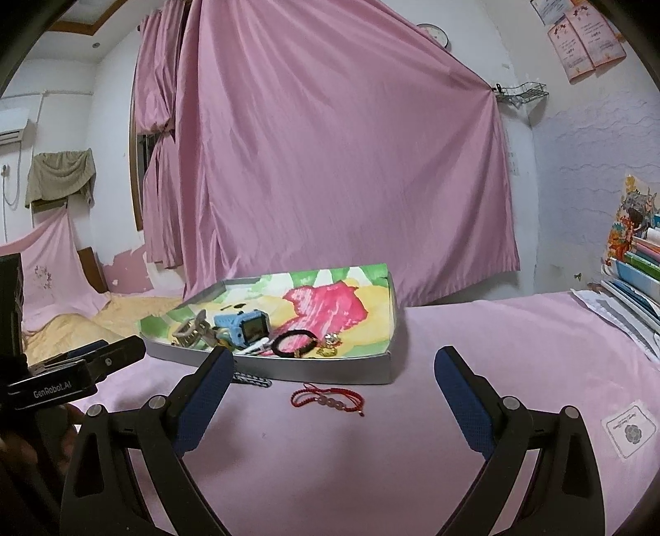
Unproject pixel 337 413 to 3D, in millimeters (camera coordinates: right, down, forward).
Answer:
(4, 114, 193)

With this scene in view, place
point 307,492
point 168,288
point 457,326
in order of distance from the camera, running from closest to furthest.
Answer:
point 307,492 → point 457,326 → point 168,288

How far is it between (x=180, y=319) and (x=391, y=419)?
0.366 metres

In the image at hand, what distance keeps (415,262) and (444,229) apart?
190mm

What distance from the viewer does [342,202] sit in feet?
3.394

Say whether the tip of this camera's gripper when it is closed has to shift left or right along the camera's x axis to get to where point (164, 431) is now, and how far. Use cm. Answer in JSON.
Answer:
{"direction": "left", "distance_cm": 5.0}

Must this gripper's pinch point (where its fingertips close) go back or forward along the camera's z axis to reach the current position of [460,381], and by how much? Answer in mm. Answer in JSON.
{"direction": "back", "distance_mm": 50}

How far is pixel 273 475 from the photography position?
13.5 cm

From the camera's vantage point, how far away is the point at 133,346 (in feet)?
0.436

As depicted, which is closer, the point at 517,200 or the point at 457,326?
the point at 457,326

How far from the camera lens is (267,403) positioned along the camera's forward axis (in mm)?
210

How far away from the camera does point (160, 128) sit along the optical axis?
115.4cm

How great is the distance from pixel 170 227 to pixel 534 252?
6.919ft

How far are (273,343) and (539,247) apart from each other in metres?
1.377

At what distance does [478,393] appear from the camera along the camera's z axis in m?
0.069

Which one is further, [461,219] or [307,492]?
[461,219]

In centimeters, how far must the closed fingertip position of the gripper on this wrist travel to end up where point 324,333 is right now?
19.3

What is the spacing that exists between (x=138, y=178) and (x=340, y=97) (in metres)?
1.540

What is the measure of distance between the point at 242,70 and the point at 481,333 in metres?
1.434

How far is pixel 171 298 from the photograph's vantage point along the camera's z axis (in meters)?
1.468

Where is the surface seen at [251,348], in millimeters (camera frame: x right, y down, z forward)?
(-96, 84, 283)

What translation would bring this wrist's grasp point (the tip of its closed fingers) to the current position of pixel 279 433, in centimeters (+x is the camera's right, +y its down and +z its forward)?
(-4.4, 9.0, 4.7)

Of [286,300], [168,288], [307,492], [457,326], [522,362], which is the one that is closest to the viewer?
[307,492]

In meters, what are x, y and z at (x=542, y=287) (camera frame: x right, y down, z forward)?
(1.098, 0.050, 0.985)

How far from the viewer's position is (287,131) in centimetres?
98.5

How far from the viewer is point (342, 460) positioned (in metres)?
0.146

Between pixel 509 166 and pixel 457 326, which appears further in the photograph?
pixel 509 166
